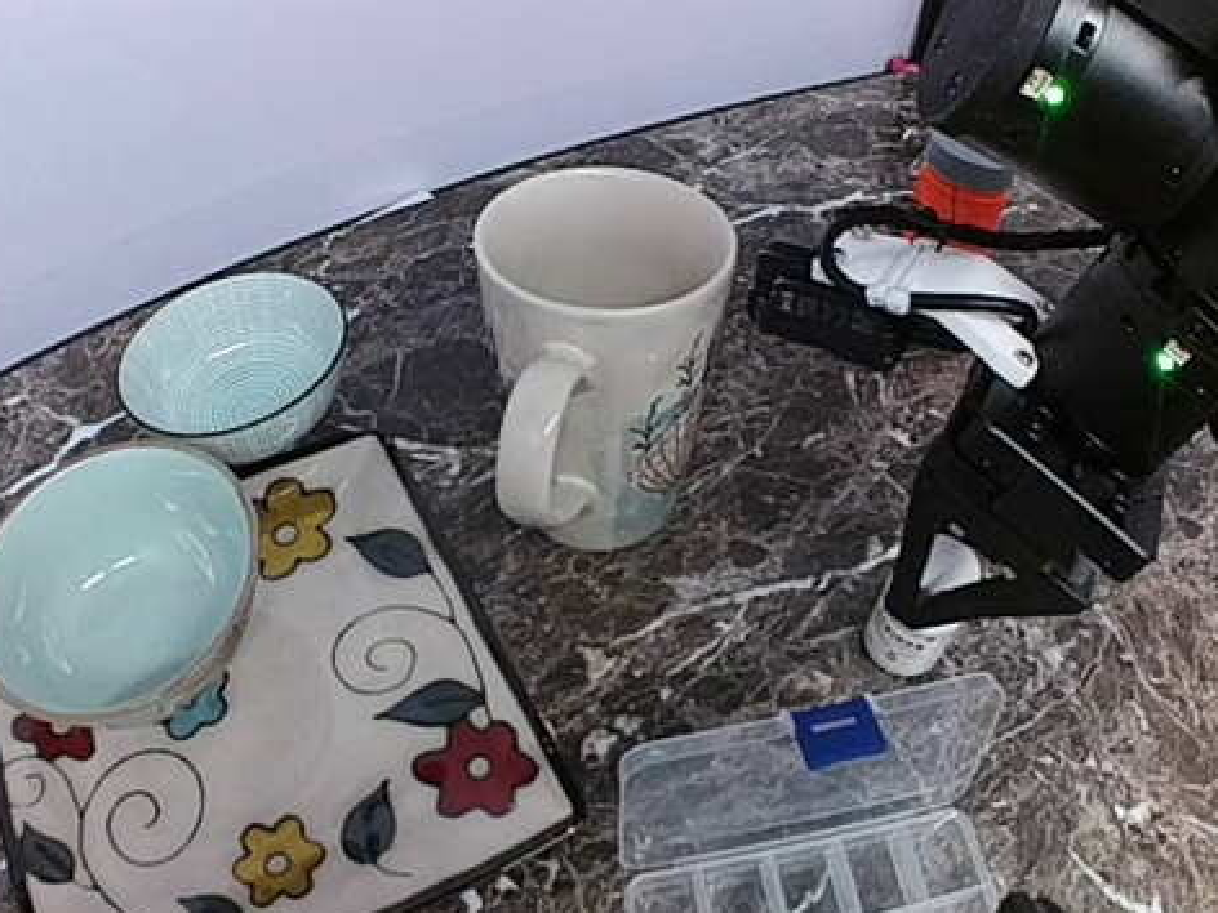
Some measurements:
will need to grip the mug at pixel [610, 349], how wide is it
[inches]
Maybe 2.9 inches.

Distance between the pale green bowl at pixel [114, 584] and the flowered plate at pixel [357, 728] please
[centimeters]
They're about 11.5 centimeters apart.

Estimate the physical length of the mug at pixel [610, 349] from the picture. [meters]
around 0.156 meters

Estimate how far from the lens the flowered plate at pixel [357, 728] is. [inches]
Depth: 12.2 inches.

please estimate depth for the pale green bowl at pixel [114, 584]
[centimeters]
Its depth is about 30.6 centimeters.

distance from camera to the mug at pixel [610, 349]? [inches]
Close to 11.0 inches.

